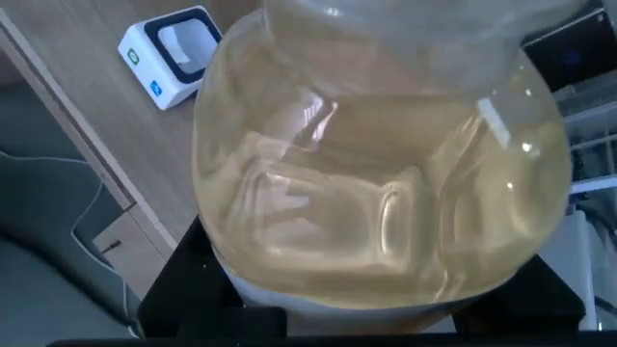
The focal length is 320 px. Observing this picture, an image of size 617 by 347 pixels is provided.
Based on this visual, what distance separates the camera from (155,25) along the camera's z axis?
0.378 metres

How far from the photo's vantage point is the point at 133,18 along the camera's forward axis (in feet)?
1.338

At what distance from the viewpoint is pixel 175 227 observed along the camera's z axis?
1.268 ft

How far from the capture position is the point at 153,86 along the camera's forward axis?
1.277 ft

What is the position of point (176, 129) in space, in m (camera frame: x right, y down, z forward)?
(-0.171, -0.055, 0.412)

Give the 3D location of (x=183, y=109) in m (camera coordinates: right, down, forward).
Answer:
(-0.167, -0.084, 0.423)

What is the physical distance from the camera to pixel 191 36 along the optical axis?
0.420m

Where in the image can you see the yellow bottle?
(387,173)

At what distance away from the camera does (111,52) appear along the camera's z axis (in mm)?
378

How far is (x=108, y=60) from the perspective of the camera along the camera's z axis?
1.228 ft

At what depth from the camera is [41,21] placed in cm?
33.8
